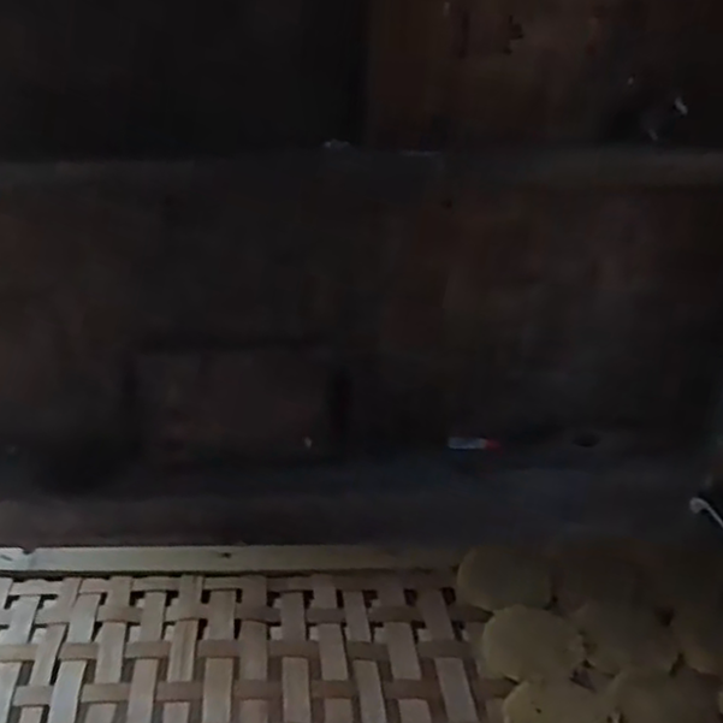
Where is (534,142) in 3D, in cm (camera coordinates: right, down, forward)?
(18.2, -23.2, 92.3)

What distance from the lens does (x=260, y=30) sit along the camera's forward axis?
0.839 meters

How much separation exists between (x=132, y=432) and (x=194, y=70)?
0.414m

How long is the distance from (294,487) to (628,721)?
50.5 cm

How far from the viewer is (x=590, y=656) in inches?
25.40

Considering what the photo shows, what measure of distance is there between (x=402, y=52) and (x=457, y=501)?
520 millimetres

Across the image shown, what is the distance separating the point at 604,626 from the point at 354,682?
20.8cm

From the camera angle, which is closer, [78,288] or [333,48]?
[333,48]

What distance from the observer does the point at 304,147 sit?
2.932ft

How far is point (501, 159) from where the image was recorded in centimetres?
92.5

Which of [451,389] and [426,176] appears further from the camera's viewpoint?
[451,389]

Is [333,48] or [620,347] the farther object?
[620,347]

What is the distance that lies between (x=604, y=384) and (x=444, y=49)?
0.448m

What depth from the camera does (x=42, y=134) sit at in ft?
2.796

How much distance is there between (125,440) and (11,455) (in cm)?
15.2

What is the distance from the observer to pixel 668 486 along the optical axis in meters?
0.981

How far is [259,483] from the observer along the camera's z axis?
3.269ft

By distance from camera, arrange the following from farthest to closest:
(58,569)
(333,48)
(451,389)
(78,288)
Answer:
(451,389)
(78,288)
(333,48)
(58,569)

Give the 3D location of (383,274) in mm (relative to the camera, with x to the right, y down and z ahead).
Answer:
(22, -98, 958)

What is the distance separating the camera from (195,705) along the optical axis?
0.597 metres

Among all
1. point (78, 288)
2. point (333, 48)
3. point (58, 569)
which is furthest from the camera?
point (78, 288)

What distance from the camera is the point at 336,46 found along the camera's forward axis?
2.772ft

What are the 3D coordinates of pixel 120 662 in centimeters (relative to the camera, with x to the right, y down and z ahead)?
(-19.0, 23.7, 62.1)
